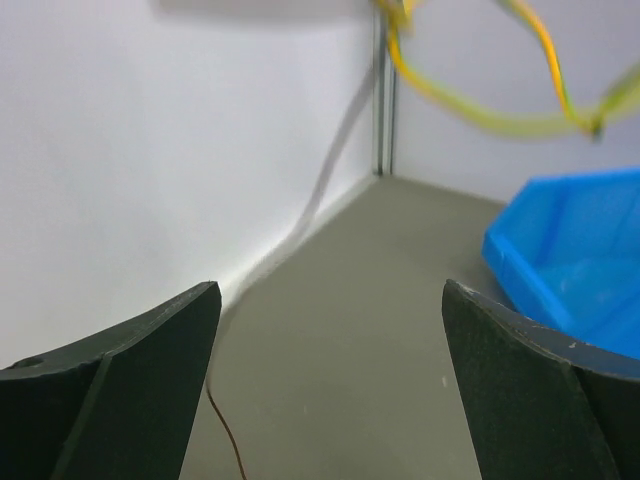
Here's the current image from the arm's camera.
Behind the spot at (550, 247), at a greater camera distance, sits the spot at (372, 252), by 6.4cm.
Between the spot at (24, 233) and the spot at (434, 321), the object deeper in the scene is the spot at (434, 321).
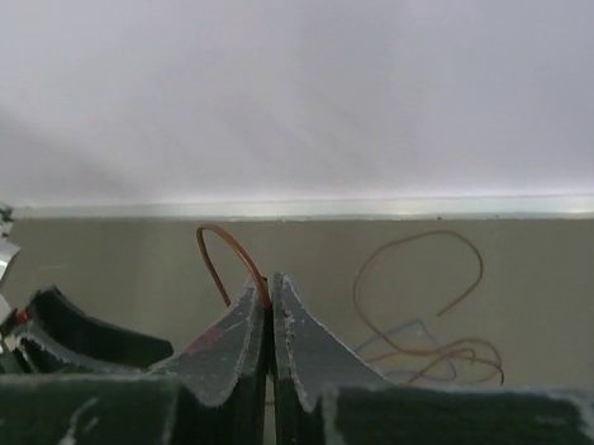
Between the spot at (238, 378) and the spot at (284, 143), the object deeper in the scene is the spot at (284, 143).
